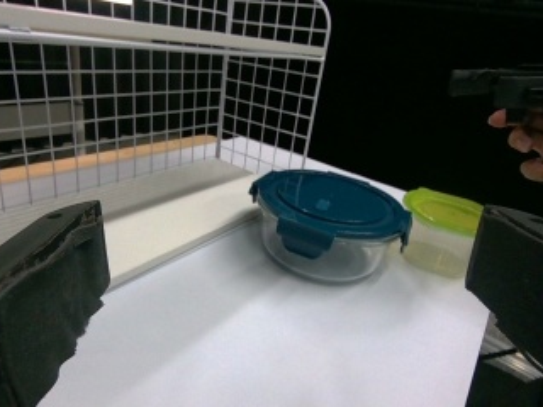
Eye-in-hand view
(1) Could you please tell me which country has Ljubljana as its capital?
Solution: Slovenia
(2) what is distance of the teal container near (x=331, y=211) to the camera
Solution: 13.9 inches
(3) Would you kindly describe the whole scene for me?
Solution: Two clear containers, one with a dark teal lid and one with a lime green lid, sit on a white surface beside a white wire rack. Black gripper fingers show at the left and right edges, and part of a hand is visible near a dark object at the upper right. The background is mostly dark.
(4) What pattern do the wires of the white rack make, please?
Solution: The wires cross to form a grid of rectangular openings.
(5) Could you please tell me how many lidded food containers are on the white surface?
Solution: Two containers
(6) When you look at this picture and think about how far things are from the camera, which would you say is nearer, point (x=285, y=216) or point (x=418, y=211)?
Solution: point (x=285, y=216)
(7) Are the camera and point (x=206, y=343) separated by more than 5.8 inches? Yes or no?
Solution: yes
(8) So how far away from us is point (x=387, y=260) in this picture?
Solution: 16.3 inches
